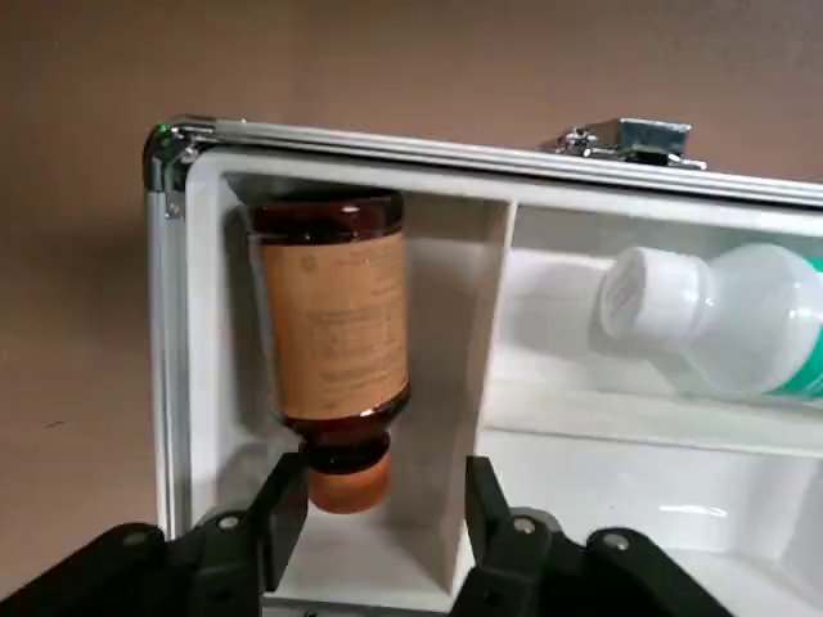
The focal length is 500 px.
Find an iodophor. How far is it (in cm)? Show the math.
Position in the image: (333, 328)
Opposite edges: (273, 356), (406, 349)
Span in the image = √((406 - 273)² + (356 - 349)²) = 133 px
Actual span ≈ 3.6 cm
Distance = focal length × actual span / span in the image = 500 × 3.6 / 133 = 13.5 cm
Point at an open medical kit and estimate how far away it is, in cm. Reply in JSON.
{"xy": [180, 323], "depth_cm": 13.6}
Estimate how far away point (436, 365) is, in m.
0.177
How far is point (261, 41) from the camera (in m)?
0.225
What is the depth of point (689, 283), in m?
0.138
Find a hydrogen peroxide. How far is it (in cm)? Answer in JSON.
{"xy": [720, 323], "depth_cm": 13.9}
